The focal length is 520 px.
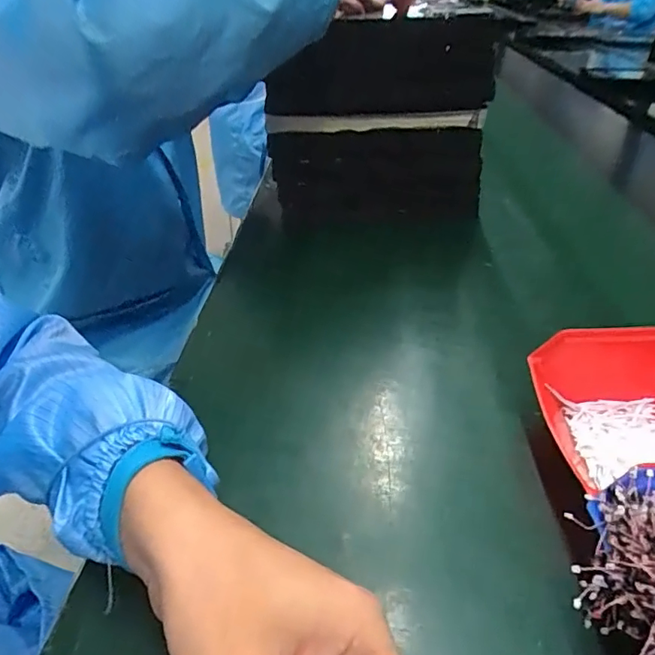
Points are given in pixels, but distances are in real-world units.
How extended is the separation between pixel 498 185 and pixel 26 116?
2.869 feet

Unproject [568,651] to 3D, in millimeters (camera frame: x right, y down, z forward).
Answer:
(111, 149, 237)

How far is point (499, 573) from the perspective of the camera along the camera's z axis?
28.2 cm

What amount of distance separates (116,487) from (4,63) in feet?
0.935

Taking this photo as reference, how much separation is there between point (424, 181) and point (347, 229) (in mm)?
108

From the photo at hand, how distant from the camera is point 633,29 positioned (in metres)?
1.964

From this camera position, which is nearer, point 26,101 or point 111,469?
point 111,469

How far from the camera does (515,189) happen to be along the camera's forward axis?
1038mm

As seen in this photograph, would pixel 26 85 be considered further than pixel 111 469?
Yes

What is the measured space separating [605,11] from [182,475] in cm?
237.4

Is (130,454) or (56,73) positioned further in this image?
(56,73)

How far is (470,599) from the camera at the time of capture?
27.5 cm

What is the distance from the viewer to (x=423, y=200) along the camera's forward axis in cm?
60.6

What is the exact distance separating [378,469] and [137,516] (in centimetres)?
16.1

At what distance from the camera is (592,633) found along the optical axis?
0.241 meters

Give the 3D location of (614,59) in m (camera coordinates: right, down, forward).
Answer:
(0.992, -0.927, 1.785)

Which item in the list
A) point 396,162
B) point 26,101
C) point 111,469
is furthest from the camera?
point 396,162

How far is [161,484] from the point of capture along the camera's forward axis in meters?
0.227

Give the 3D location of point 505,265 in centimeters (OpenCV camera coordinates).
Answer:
(20.1, -7.0, 58.1)

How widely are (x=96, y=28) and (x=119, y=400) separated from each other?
22.0 cm

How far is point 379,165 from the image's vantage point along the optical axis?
59.7 cm

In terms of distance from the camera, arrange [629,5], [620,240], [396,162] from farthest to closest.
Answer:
1. [629,5]
2. [620,240]
3. [396,162]

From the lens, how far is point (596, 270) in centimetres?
119.7
